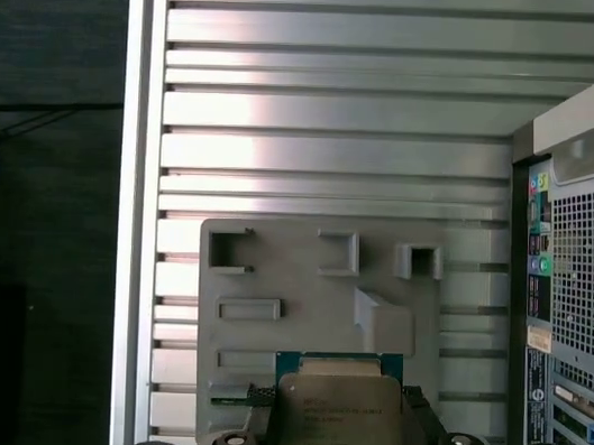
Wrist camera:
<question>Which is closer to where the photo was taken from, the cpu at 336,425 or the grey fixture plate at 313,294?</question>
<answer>cpu</answer>
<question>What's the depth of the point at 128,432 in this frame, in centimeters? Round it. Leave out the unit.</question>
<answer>41</answer>
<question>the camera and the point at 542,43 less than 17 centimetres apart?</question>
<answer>no</answer>
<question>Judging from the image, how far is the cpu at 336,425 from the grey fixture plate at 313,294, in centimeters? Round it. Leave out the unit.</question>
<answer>25</answer>
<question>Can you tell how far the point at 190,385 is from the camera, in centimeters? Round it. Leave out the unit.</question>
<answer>41</answer>
